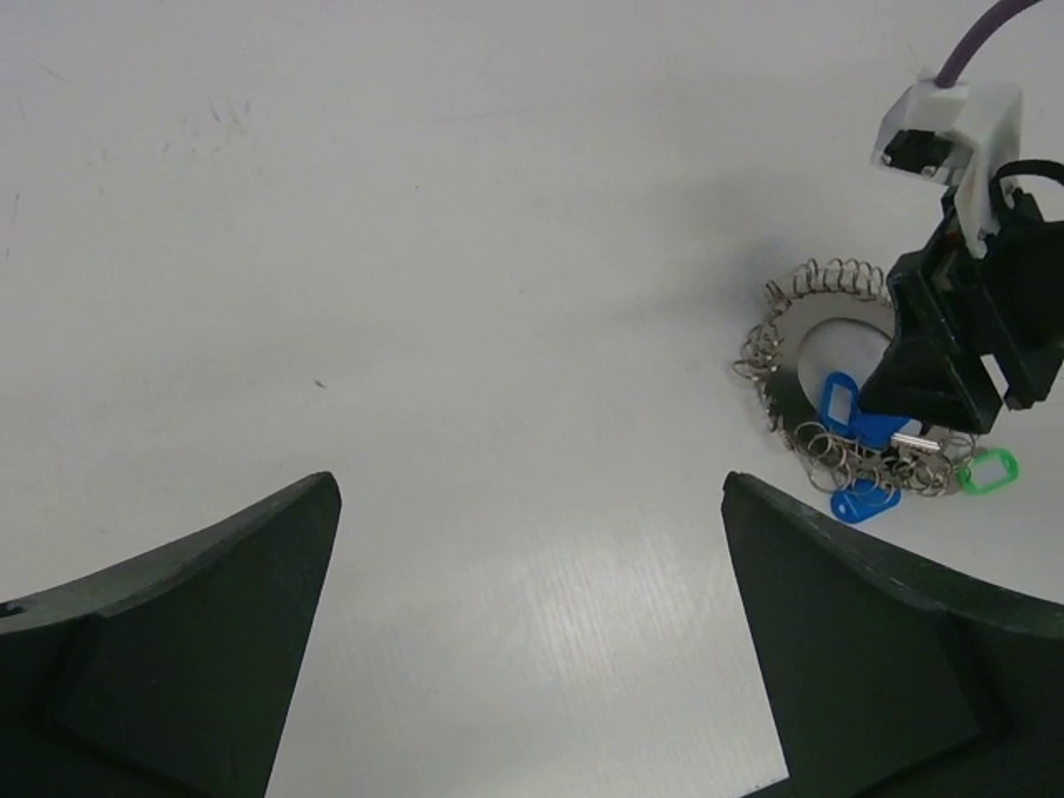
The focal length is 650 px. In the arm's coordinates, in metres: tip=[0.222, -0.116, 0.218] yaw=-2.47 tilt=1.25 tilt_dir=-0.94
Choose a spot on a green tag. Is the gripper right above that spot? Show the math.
Green tag: pixel (999, 461)
Spot straight below the gripper: (483, 580)
Error right in the image: about 0.327 m
Error up in the image: about 0.079 m
Image right, in the arm's axes = (cos(yaw), sin(yaw)) = (cos(-2.47), sin(-2.47)) = (-0.783, -0.622)
Image up, in the arm's axes = (-sin(yaw), cos(yaw)) = (0.622, -0.783)
Move = error right * image right + error up * image up = 0.327 * (-0.783, -0.622) + 0.079 * (0.622, -0.783) = (-0.207, -0.265) m
Target = tip + move = (0.222, -0.116) + (-0.207, -0.265) = (0.015, -0.381) m
Distance to move = sqrt((-0.207)^2 + (-0.265)^2) = 0.336 m
Lined up (within 0.02 m)? 0.336 >= 0.02, so no
